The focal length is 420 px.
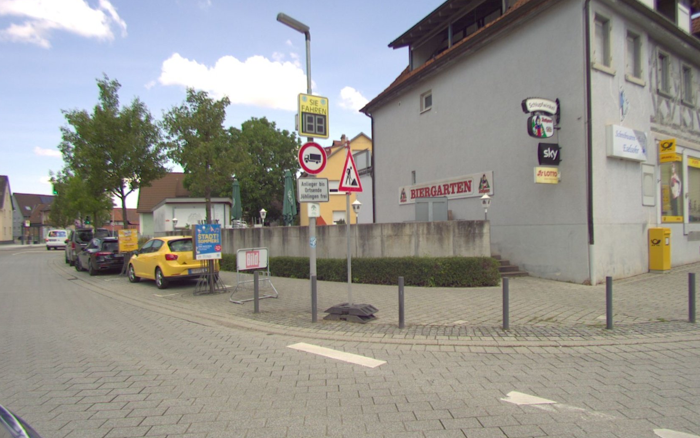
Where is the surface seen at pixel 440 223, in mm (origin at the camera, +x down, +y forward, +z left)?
(122, 11455, -2483)

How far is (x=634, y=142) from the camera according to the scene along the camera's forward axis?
1144 cm

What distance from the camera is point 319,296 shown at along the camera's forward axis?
9678 millimetres

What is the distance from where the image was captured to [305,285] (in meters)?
11.6

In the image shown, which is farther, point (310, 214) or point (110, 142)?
point (310, 214)

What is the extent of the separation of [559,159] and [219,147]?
8709mm

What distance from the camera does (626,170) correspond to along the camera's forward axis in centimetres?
1150

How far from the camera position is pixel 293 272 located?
13491 millimetres

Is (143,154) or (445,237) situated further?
(143,154)

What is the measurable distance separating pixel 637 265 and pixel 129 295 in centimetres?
1391

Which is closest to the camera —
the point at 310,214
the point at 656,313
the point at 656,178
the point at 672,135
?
the point at 656,313

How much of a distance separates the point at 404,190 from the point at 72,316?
13032mm

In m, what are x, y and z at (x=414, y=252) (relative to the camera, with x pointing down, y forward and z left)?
(0.92, 11.62, -1.81)

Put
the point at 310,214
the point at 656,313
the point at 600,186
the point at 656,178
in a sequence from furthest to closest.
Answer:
the point at 310,214, the point at 656,178, the point at 600,186, the point at 656,313

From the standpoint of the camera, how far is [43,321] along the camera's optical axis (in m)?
7.67

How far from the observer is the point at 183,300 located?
9836 mm

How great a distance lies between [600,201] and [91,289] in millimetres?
14445

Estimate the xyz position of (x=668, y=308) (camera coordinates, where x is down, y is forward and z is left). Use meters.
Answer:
(1.55, 7.39, -5.72)

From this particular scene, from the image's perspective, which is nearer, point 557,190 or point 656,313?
point 656,313

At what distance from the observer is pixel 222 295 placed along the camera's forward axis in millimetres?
10546

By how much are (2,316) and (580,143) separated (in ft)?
43.8

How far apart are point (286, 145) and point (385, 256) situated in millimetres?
42732

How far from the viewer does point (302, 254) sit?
14362 millimetres
